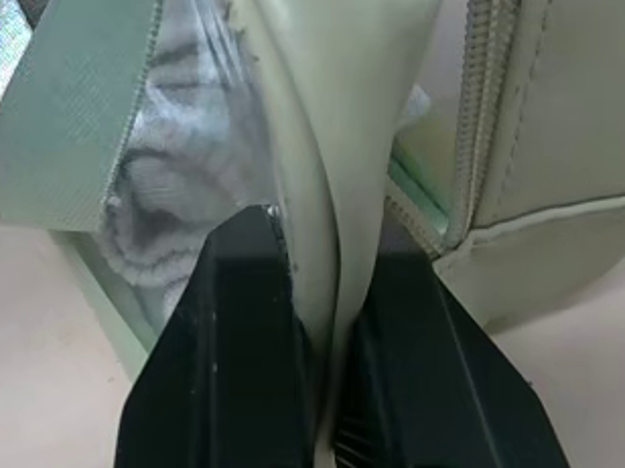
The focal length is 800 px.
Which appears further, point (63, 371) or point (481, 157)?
point (63, 371)

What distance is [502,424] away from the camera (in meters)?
0.066

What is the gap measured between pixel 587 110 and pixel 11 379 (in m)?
0.141

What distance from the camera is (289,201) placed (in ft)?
0.222

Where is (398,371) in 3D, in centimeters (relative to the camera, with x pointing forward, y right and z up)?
(6.5, 0.7, -1.1)

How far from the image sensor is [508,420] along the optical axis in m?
0.066

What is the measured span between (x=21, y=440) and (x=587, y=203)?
0.129m

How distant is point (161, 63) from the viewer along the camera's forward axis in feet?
0.401

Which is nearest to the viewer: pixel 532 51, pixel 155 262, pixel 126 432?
pixel 126 432

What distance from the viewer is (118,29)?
0.380ft

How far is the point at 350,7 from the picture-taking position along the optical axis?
0.068 metres

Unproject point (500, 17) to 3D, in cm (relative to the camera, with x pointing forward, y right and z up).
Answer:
(8.3, 1.9, 2.2)

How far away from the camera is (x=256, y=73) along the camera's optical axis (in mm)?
66

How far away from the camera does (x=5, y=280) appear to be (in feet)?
0.646

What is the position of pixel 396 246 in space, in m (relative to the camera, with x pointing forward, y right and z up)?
(0.078, 0.008, -0.001)

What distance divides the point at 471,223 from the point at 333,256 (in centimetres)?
5.1

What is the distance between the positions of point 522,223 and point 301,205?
0.210 ft

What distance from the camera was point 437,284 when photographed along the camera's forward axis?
0.073 meters

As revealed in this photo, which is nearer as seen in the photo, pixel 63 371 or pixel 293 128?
pixel 293 128

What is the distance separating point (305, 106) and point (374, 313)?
18 millimetres

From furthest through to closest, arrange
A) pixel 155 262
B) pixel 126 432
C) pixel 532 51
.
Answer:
pixel 155 262 → pixel 532 51 → pixel 126 432

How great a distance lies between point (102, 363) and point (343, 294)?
0.131 meters
